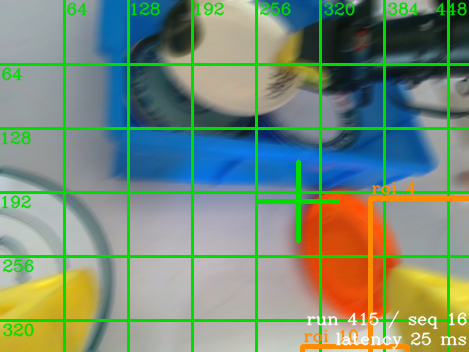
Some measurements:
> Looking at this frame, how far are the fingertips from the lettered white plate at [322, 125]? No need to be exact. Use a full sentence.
The lettered white plate at [322, 125] sits 344 mm from the gripper's fingertips.
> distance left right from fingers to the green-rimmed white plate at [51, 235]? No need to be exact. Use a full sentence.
To be in line with the green-rimmed white plate at [51, 235], the fingertips should slide 142 mm left.
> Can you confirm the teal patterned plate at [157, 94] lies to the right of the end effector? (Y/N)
N.
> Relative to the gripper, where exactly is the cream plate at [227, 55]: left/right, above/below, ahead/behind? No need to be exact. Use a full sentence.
The displacement from the fingertips to the cream plate at [227, 55] in the end-effector frame is 11 mm left, 55 mm up and 258 mm forward.
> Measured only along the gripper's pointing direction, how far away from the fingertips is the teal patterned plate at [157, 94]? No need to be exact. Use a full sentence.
Counting only the direction the gripper points, the teal patterned plate at [157, 94] is ahead of the jaw tips by 234 mm.
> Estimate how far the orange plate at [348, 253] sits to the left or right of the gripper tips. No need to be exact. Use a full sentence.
To line the gripper up with the orange plate at [348, 253], it needs to move 135 mm right.
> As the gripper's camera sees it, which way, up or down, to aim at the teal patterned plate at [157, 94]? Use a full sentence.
The gripper, to aim squarely at the teal patterned plate at [157, 94], must move in the image up.
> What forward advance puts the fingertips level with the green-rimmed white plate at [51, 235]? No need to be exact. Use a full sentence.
The fingertips would draw level with the green-rimmed white plate at [51, 235] after a forward move of 106 mm.
